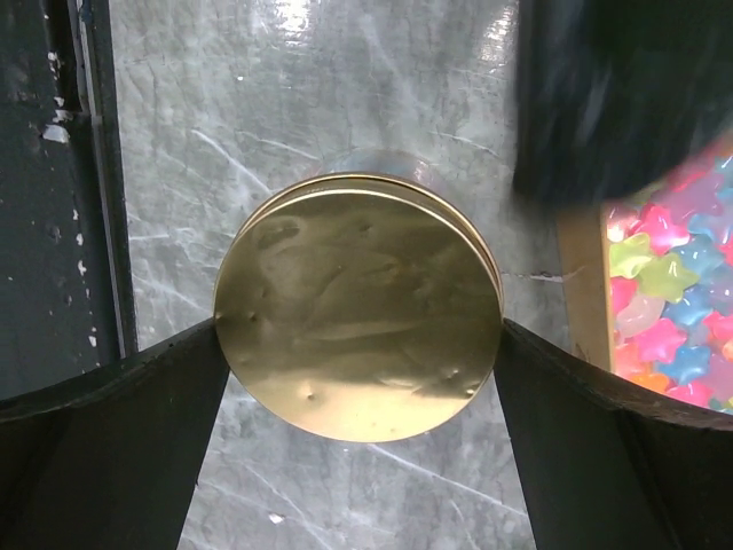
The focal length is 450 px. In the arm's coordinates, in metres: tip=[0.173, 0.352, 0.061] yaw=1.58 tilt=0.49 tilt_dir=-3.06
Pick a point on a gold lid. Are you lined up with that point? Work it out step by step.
Gold lid: pixel (357, 300)
Where the gripper would land: (359, 328)
Offset right in the picture ≈ 0.002 m
Offset up in the picture ≈ 0.020 m
Picture right, in the arm's axes = (cos(yaw), sin(yaw)) = (cos(1.58), sin(1.58)) = (-0.009, 1.000)
Picture up, in the arm's axes = (-sin(yaw), cos(yaw)) = (-1.000, -0.009)
Move = offset right × picture right + offset up × picture up = 0.002 × (-0.009, 1.000) + 0.020 × (-1.000, -0.009) = (-0.020, 0.002) m
Goal = tip + move = (0.173, 0.352) + (-0.020, 0.002) = (0.153, 0.354) m
Length of the move = √((-0.020)² + 0.002²) = 0.02010 m
Lined up (within 0.02 m)? 0.02010 ≥ 0.02, so no
